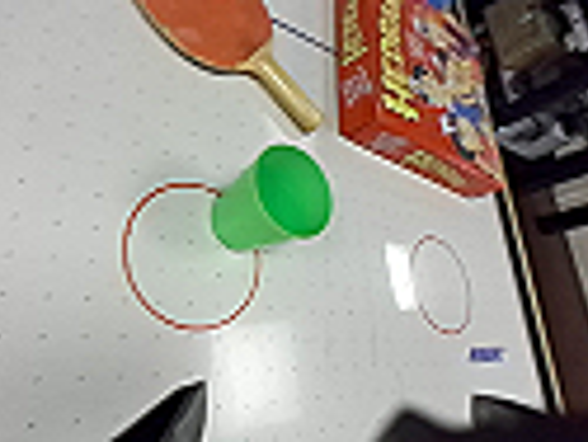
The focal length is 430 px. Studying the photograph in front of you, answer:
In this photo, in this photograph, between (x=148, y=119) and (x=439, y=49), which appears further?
(x=439, y=49)

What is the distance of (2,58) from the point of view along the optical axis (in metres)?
0.30

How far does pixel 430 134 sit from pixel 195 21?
311mm

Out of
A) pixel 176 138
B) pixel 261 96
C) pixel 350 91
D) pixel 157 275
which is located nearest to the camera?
pixel 157 275

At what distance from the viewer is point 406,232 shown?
545 millimetres

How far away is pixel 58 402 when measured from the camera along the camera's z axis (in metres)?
0.26

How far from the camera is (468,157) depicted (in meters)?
0.59

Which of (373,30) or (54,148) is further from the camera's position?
(373,30)

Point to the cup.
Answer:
[275,213]

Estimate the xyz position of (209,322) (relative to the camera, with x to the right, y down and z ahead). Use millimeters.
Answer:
(-69, 83, 344)

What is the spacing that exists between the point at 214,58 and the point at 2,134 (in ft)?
0.66

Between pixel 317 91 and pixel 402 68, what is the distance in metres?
0.12

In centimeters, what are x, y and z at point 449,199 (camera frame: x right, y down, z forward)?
(22.3, -3.1, 63.2)

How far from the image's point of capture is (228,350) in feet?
1.14

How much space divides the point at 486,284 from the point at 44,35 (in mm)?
608

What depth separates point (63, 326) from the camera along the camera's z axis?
0.908 ft

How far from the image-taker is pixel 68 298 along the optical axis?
0.931 feet

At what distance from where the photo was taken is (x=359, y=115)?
50.4 centimetres
